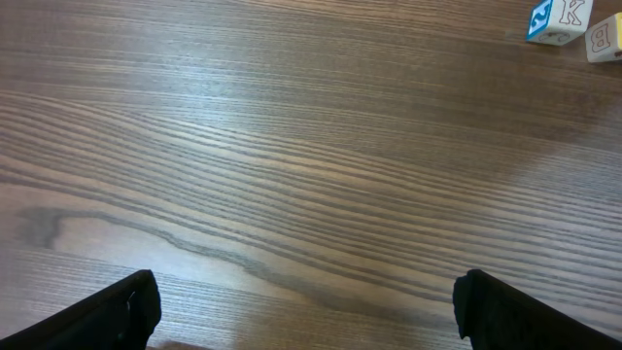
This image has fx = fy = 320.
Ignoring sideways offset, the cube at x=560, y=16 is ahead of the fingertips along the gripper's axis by 0.210 m.
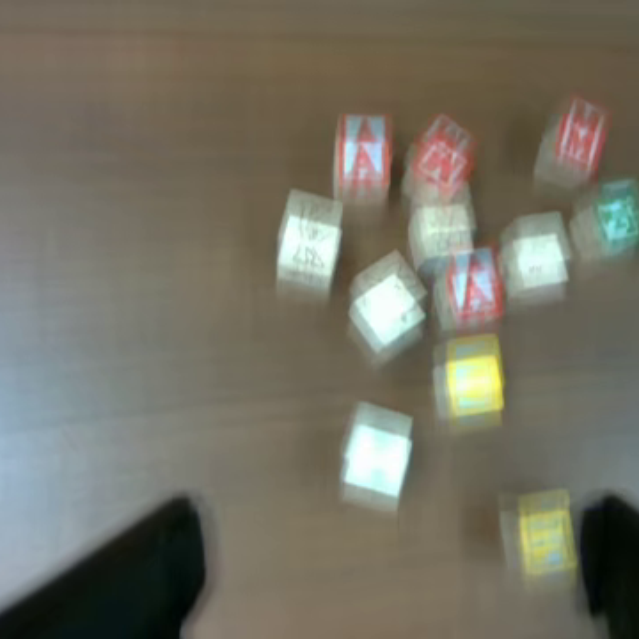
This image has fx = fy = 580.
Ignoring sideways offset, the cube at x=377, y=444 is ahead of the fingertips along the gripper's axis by 0.167 m.
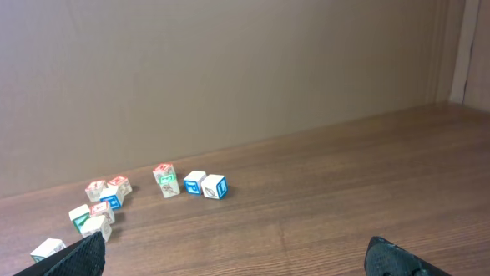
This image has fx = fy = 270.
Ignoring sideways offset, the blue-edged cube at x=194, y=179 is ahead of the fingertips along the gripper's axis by 0.341 m.
